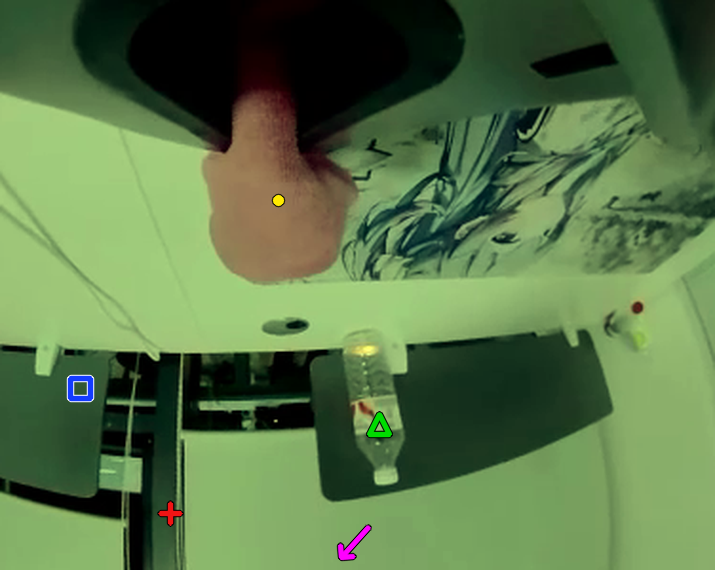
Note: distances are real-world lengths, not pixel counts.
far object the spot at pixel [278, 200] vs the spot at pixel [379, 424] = The spot at pixel [379, 424].
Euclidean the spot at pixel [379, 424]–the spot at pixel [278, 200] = 371 mm.
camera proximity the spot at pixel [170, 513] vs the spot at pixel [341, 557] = The spot at pixel [170, 513].
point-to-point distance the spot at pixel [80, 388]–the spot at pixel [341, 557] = 628 mm.
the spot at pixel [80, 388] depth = 310 mm.
